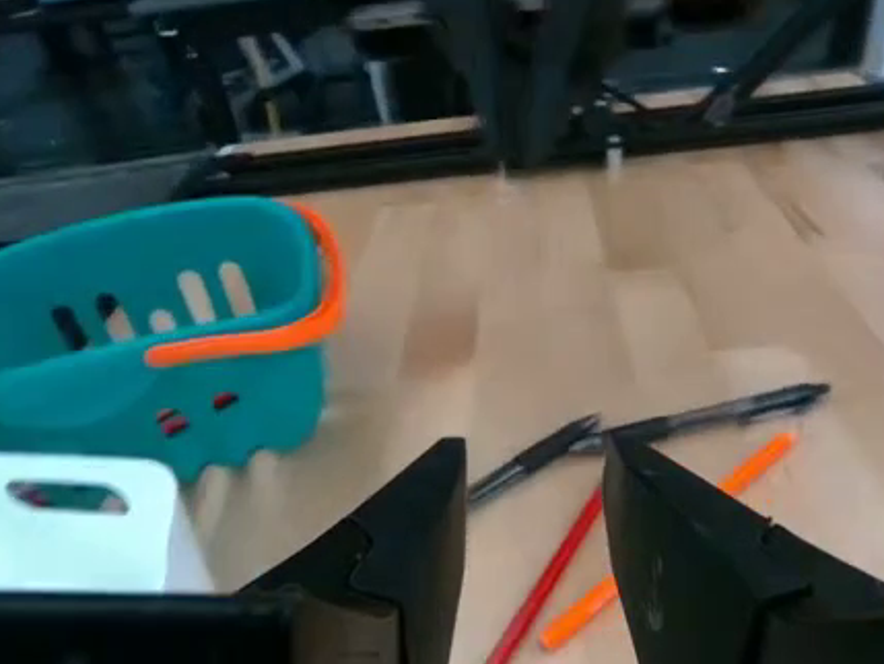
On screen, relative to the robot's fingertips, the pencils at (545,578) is lower.
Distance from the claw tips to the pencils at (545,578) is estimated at 192 millimeters.
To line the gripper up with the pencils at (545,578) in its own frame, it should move 19 millimeters to the right and 133 millimeters down.
